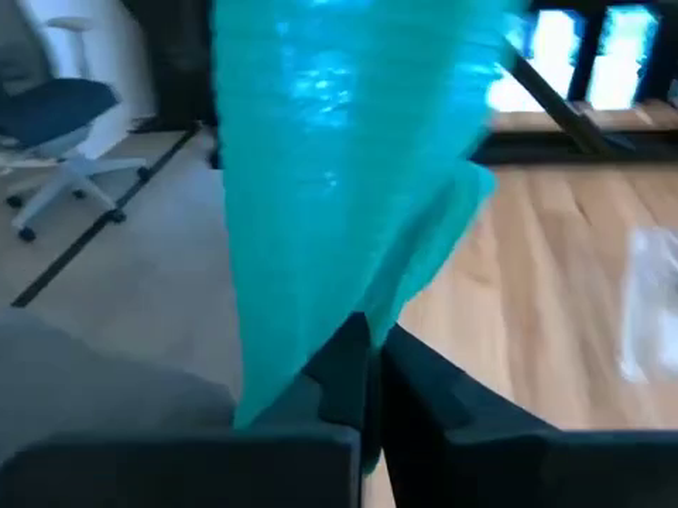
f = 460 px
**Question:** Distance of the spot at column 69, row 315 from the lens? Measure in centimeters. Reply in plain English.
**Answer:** The spot at column 69, row 315 appears at a camera distance of 157.6 centimeters.

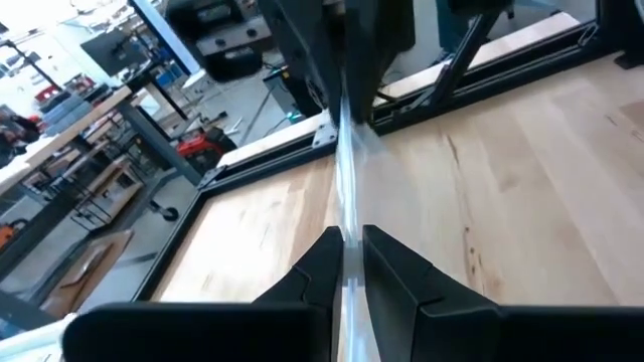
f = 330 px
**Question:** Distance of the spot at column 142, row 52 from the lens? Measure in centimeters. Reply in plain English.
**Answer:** The spot at column 142, row 52 appears at a camera distance of 429.0 centimeters.

